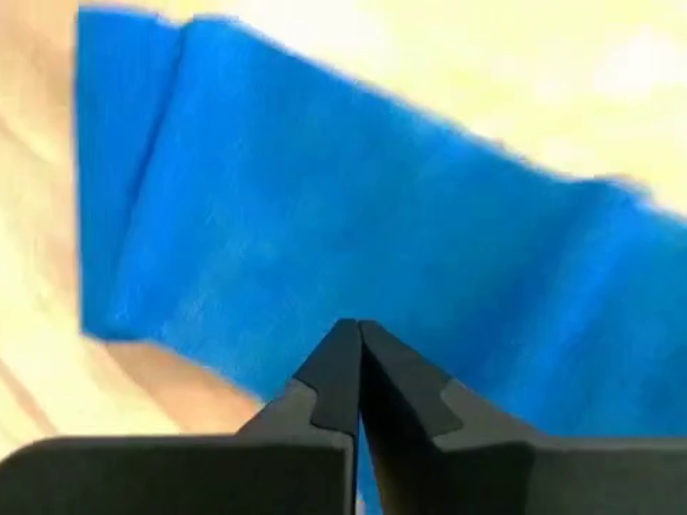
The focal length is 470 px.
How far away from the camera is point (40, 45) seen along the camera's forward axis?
0.616ft

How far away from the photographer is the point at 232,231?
143mm

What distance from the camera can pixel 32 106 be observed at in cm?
19.0

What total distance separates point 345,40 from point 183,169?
0.06 metres

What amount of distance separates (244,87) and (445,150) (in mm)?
65

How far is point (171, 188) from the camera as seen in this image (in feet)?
0.47

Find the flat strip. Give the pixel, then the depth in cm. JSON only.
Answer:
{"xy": [351, 215], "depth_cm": 13.2}

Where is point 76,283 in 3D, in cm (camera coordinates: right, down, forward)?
(-10.7, 1.1, 17.9)

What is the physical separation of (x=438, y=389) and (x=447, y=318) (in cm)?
5.1

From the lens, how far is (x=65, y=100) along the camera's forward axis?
0.597 ft

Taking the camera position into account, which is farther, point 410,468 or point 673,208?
point 673,208

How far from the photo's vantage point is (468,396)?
0.07m

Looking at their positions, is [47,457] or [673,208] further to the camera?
[673,208]

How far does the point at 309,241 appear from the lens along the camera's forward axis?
0.448 ft

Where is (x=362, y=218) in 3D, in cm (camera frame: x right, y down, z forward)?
(0.5, -1.1, 13.1)

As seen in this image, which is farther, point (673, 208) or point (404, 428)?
point (673, 208)

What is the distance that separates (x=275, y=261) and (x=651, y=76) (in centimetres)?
10.5

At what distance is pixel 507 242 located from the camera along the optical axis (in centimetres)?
11.5
